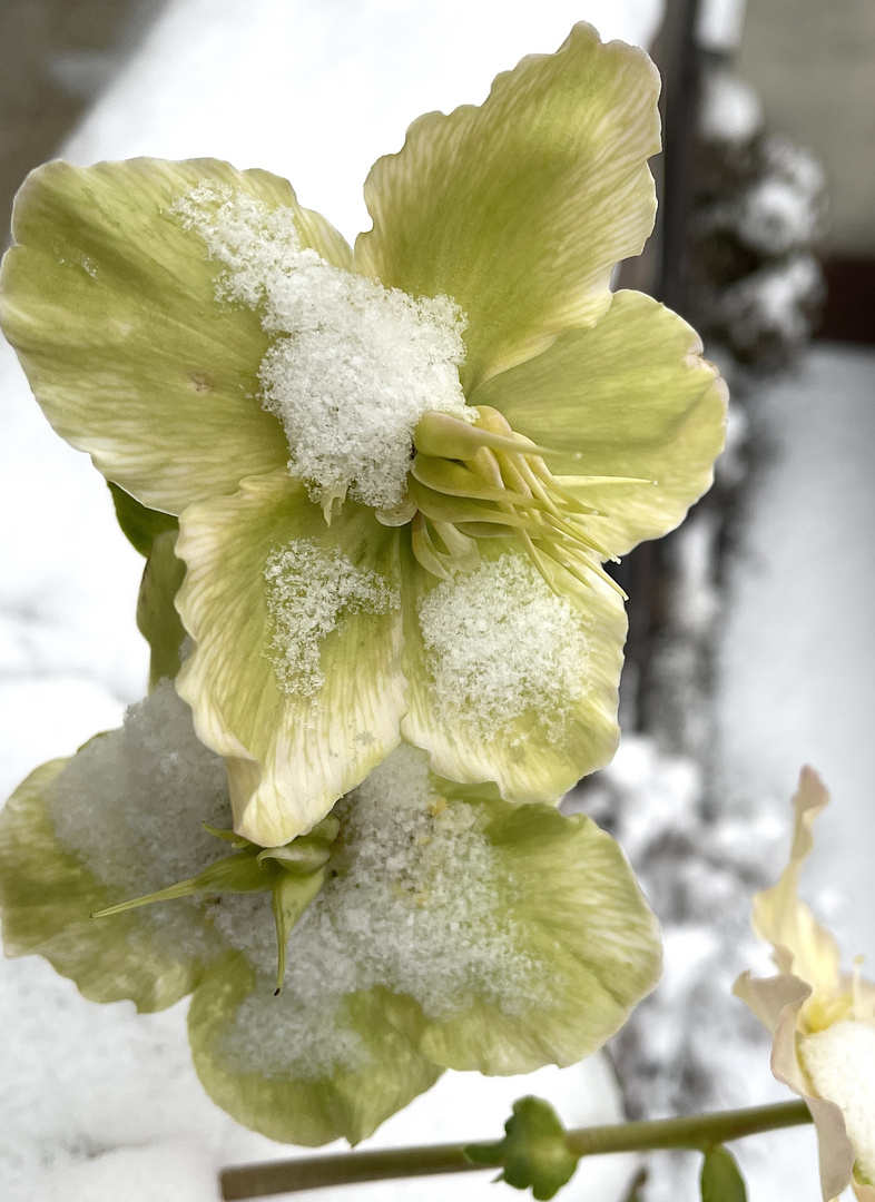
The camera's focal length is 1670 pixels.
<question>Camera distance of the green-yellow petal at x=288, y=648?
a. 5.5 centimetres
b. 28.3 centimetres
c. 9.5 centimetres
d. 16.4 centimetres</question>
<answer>d</answer>
